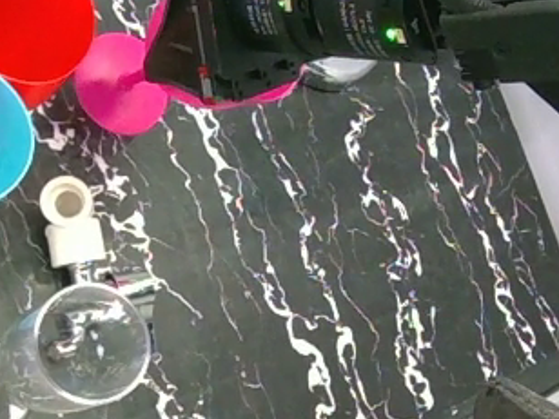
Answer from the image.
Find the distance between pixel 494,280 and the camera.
~809 millimeters
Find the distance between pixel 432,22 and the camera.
~319 millimeters
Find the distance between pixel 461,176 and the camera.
~826 millimeters
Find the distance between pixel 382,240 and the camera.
~737 millimeters
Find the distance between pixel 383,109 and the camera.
~788 millimeters
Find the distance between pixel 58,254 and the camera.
~529 millimeters
